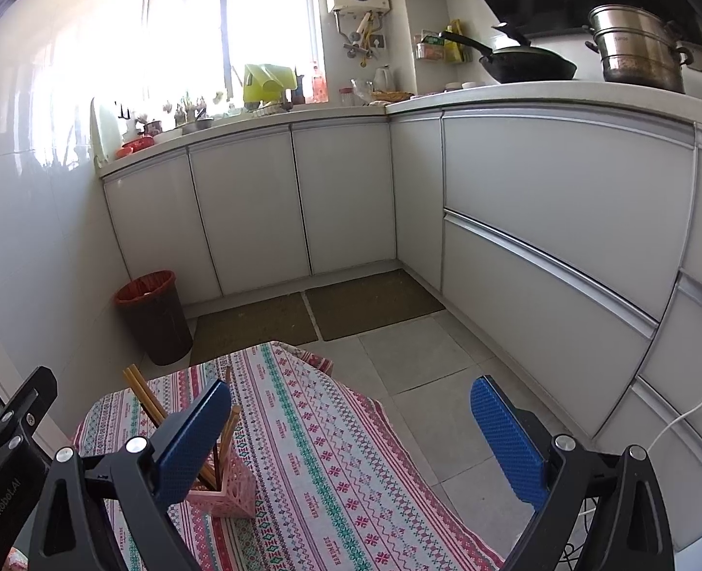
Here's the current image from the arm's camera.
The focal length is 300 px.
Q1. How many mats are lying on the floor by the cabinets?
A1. There are two mats on the floor by the cabinets.

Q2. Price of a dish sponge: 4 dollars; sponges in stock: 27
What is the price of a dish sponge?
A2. A dish sponge costs 4 dollars.

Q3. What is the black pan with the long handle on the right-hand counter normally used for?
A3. It is normally used for frying or cooking food on a stove.

Q4. How far apart, point to point, are the spot at <454, 411> and the pink holder at pixel <225, 492> (centimetres)?
A4. 60.9 centimeters

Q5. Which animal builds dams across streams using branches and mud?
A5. The beaver builds dams from branches and mud.

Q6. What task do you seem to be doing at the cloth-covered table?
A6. Handling chopsticks in a holder

Q7. The spot at <104, 398> vs the pink holder at pixel <225, 492>, which is nearer the lens?
A7. the pink holder at pixel <225, 492>

